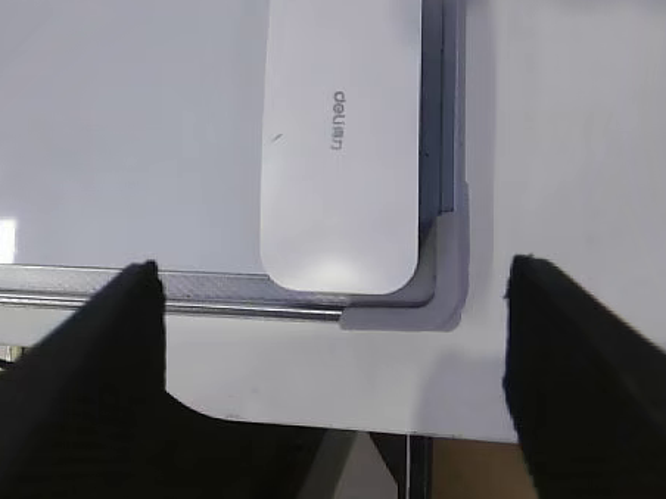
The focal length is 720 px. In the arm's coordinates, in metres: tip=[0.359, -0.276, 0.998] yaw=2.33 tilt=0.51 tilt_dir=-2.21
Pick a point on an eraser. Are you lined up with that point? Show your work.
Eraser: pixel (342, 122)
Where the gripper would land: (361, 252)
Error right in the image ≈ -0.008 m
Error up in the image ≈ 0.050 m
Image right, in the arm's axes = (cos(yaw), sin(yaw)) = (cos(2.33), sin(2.33)) = (-0.688, 0.725)
Image up, in the arm's axes = (-sin(yaw), cos(yaw)) = (-0.725, -0.688)
Move = error right × image right + error up × image up = -0.008 × (-0.688, 0.725) + 0.050 × (-0.725, -0.688) = (-0.031, -0.040) m
Target = tip + move = (0.359, -0.276) + (-0.031, -0.040) = (0.328, -0.316) m
Length of the move = √((-0.031)² + (-0.040)²) = 0.051 m
Lined up (within 0.02 m)? 0.051 ≥ 0.02, so no
